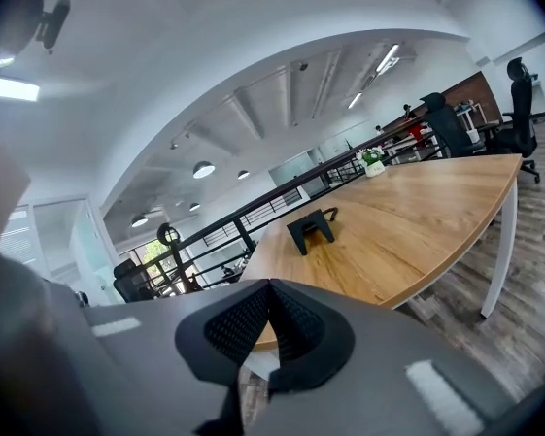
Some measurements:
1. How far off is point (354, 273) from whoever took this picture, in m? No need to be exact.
Somewhere near 0.27 meters.
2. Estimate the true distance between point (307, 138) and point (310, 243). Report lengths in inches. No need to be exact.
245 inches
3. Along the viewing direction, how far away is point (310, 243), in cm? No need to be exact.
50 centimeters or so.
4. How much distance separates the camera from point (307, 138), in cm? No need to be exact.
Looks like 554 centimeters.
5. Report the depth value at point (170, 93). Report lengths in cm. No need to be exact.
The camera is 107 centimeters from point (170, 93).
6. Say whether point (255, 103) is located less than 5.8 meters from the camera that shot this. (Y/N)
Y
